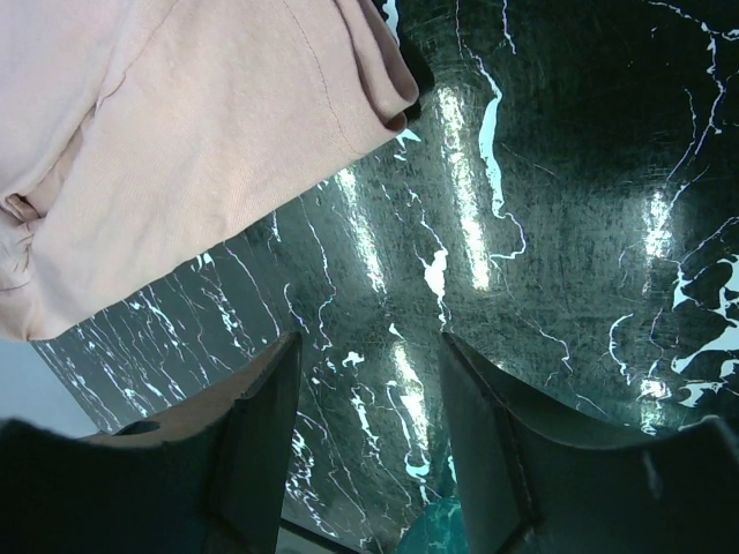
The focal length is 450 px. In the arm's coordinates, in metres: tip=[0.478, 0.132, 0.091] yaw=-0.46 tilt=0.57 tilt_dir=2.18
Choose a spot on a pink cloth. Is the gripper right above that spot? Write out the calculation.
Pink cloth: at (163, 121)
Going straight down, the gripper lands at: (456, 236)
Offset right in the image: about -0.164 m
Offset up in the image: about 0.035 m
Image right, in the arm's axes = (cos(yaw), sin(yaw)) = (cos(-0.46), sin(-0.46)) = (0.896, -0.444)
Image up, in the arm's axes = (-sin(yaw), cos(yaw)) = (0.444, 0.896)
Move = offset right * image right + offset up * image up = -0.164 * (0.896, -0.444) + 0.035 * (0.444, 0.896) = (-0.131, 0.104) m
New position = tip + move = (0.478, 0.132) + (-0.131, 0.104) = (0.347, 0.236) m
Length of the move = sqrt((-0.131)^2 + 0.104^2) = 0.167 m
Lined up (within 0.02 m)? 0.167 >= 0.02, so no
